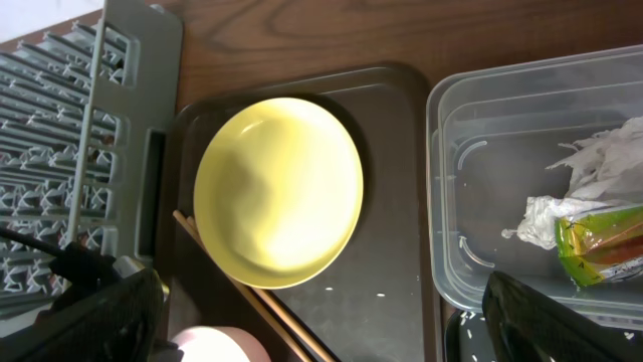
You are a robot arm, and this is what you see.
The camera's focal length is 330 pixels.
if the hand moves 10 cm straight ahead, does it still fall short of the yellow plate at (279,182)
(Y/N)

Y.

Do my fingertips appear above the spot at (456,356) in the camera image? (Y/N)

Y.

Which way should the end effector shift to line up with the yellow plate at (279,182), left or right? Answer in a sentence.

To line up with the yellow plate at (279,182), the gripper must shift left.

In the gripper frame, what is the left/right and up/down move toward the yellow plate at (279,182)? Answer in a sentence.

To center the yellow plate at (279,182) on the tool axis, the gripper moves 4.1 cm left and 7.1 cm down.

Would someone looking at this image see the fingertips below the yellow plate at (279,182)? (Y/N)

Y.

